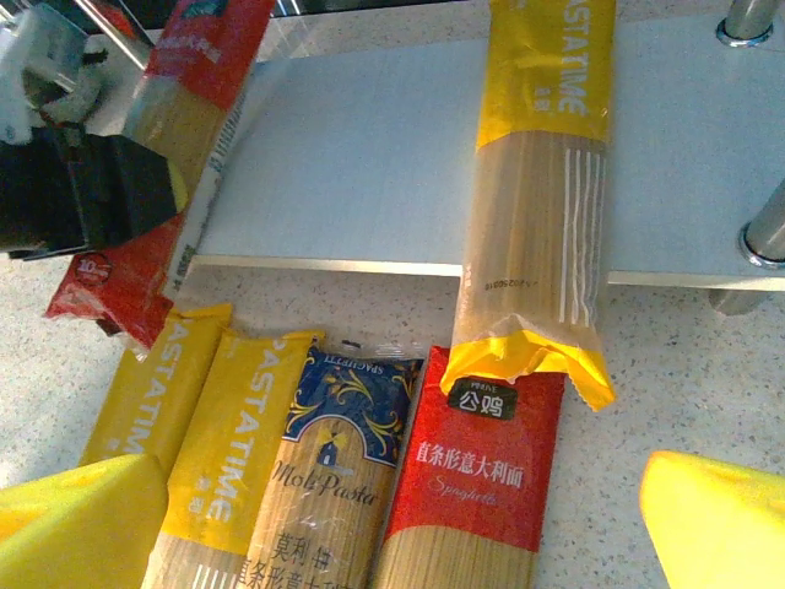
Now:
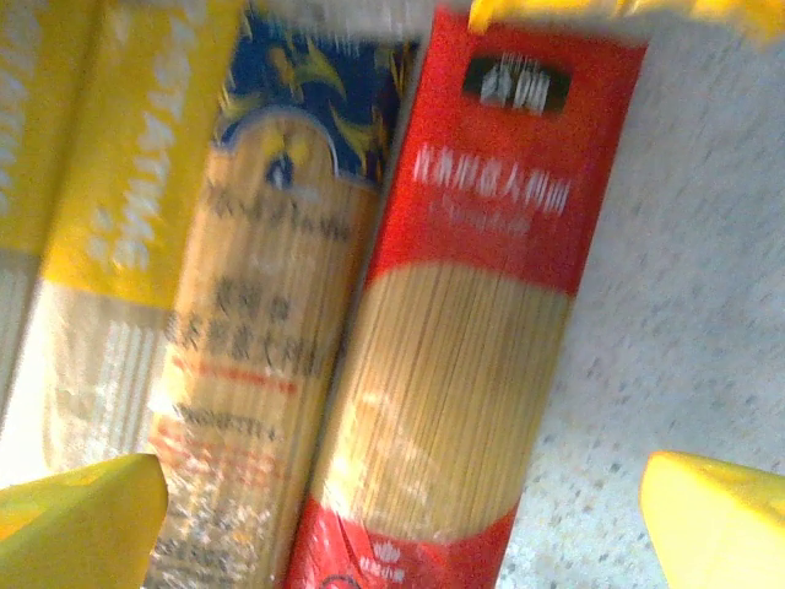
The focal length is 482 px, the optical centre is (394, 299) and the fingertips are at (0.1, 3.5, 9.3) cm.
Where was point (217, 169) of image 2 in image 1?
[285, 451]
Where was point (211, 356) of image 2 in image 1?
out of view
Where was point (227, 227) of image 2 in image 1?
[289, 494]
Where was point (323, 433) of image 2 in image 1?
out of view
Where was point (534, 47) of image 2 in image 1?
[491, 380]
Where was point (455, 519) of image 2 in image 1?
out of view
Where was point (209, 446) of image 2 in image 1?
out of view
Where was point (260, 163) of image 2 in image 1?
[315, 448]
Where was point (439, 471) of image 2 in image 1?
out of view
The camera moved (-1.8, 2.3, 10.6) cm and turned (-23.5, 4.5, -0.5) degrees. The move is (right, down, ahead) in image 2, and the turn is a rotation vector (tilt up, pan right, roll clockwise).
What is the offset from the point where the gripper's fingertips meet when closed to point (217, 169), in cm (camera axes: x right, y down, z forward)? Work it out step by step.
Match in image 1: (285, 451)
Lens distortion: small
With the camera's turn undone = (285, 451) rotated by (23.5, -4.5, 0.5) degrees = (249, 248)
Parallax in y = 248 - 169 = 79 px
Pixels from centre = 248 - 299 = -51 px
Depth = (focal length * move down - pixels from centre * move ahead) / parallax = (482 * 2.3 - (-51) * 10.6) / 79 = (1108.6 - (-540.6)) / 79 = 1649.2 / 79 = 20.9 cm
Right of the camera = (x - centre x) * depth / focal length = (217 - 394) * 20.9 / 482 = -7.7 cm
Down from the camera = (y - centre y) * depth / focal length = (169 - 299) * 20.9 / 482 = -5.6 cm
From the fingertips = (right, down, depth) - fingertips = (-7.7, -5.6, 20.9) - (0.1, 3.5, 9.3) = (-7.8, -9.1, 11.6) cm
Between the fingers? no
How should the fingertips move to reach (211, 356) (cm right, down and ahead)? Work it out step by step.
Match in image 1: out of view, so can't triangulate
Estimated depth ~ 19.9 cm
Right of the camera = (x - centre x) * depth / focal length = (211 - 394) * 19.9 / 482 = -7.6 cm
Down from the camera = (y - centre y) * depth / focal length = (356 - 299) * 19.9 / 482 = 2.4 cm
From the fingertips = (right, down, depth) - fingertips = (-7.6, 2.4, 19.9) - (0.1, 3.5, 9.3) = (-7.7, -1.1, 10.6) cm
Between the fingers? no
